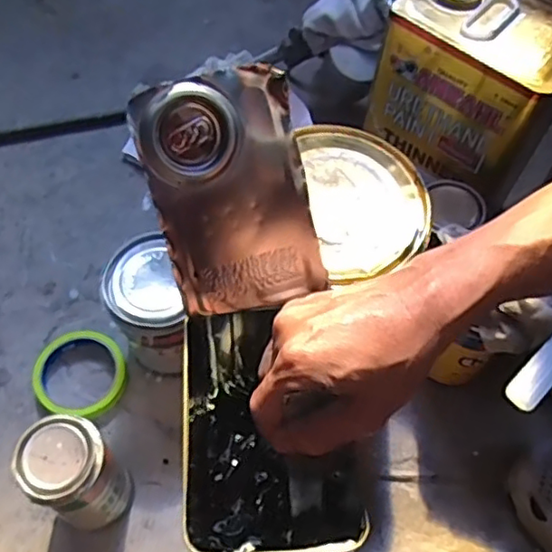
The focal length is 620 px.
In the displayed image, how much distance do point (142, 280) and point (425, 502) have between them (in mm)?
350

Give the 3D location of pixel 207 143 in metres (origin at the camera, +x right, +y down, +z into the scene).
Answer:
(-0.043, -0.083, 0.391)

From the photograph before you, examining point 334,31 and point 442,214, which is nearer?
point 442,214

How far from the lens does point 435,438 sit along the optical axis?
2.087 feet

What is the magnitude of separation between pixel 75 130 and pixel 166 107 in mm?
532

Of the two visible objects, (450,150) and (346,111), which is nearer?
(450,150)

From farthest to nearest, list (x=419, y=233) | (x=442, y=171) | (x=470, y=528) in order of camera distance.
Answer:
(x=442, y=171)
(x=470, y=528)
(x=419, y=233)

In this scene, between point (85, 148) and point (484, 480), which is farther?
point (85, 148)

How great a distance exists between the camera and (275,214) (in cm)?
41.2

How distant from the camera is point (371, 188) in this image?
0.523 meters

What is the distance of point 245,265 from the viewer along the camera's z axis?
41.4 centimetres

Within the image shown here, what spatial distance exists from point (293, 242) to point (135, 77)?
1.904 ft

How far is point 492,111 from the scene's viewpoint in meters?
0.567

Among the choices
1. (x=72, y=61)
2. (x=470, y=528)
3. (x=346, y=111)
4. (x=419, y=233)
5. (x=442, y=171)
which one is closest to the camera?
(x=419, y=233)

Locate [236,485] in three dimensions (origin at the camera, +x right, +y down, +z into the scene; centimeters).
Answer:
(-3.7, 19.5, 56.5)

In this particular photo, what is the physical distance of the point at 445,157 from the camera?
25.14 inches

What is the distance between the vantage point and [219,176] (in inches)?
15.55

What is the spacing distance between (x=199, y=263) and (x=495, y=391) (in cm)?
39.8

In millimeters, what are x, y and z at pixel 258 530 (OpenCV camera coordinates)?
(-16, 230, 545)

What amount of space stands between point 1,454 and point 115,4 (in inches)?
28.57

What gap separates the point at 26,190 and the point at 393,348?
63.5 cm

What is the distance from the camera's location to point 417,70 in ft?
1.949

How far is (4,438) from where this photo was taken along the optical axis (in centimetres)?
63.0
